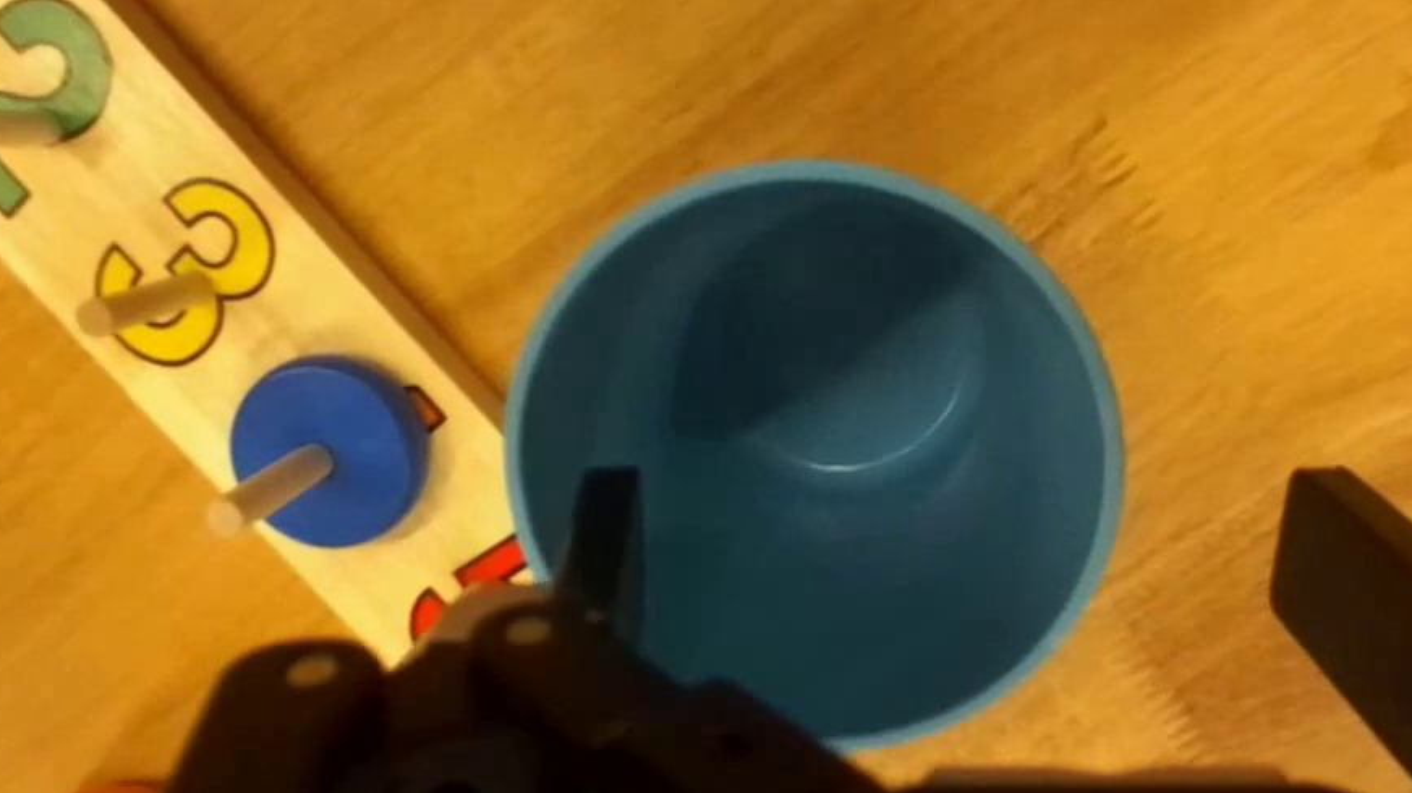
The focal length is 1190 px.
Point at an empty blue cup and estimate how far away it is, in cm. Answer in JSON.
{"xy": [834, 439], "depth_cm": 23.4}
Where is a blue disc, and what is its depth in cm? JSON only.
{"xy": [332, 447], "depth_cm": 23.7}
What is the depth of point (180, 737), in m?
0.27
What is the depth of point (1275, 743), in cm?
23.9
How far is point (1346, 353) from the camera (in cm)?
22.0
